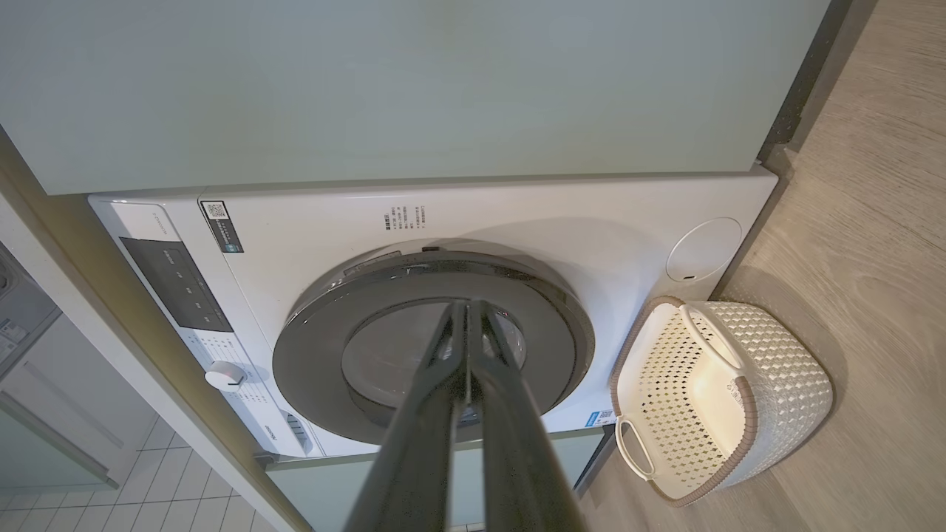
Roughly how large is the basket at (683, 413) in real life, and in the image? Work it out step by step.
Physical size: about 31.2 cm
Edges: (630, 467), (777, 320)
Size in the image = sqrt((777 - 630)^2 + (467 - 320)^2) = 208 px
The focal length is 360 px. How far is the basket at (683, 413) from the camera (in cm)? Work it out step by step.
Depth = focal length * physical size / size in the image = 360 * 31.2 / 208 = 54.0 cm
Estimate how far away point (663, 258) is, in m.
0.49
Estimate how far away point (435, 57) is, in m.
0.31
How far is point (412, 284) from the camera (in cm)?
42.0
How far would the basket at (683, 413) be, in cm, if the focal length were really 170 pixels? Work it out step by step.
Depth = focal length * physical size / size in the image = 170 * 31.2 / 208 = 25.5 cm
